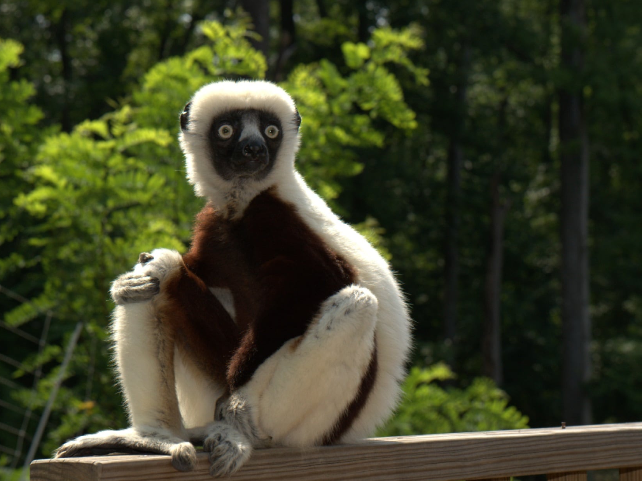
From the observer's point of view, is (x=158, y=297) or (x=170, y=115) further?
(x=170, y=115)

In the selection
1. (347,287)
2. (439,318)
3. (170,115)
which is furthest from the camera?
(439,318)

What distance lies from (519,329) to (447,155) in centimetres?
485

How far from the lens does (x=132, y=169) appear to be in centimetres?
499

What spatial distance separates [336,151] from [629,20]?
14.5 m

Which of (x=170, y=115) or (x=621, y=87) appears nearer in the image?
(x=170, y=115)

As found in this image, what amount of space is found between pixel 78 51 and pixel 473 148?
8926 mm

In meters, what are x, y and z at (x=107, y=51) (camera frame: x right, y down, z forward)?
(-4.39, -3.89, 17.25)

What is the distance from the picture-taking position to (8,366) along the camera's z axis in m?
13.9

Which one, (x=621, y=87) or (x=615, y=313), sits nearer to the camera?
(x=621, y=87)

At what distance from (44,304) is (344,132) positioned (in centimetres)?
212

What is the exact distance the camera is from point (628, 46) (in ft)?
57.1

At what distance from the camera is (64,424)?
5082 millimetres

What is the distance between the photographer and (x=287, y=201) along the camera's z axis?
2.30 metres

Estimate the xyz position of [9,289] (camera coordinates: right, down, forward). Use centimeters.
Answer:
(-530, 83, 1419)

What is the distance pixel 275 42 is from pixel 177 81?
14637 mm

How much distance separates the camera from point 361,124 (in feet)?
17.3

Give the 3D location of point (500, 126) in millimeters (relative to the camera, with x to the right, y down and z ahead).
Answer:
(4338, -2761, 20974)

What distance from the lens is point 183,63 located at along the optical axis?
16.5 ft

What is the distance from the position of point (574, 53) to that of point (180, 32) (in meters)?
8.36

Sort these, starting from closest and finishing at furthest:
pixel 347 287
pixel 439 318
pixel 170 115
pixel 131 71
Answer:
pixel 347 287 < pixel 170 115 < pixel 131 71 < pixel 439 318

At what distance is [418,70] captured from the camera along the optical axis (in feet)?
17.3

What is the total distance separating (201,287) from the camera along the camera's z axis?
223cm
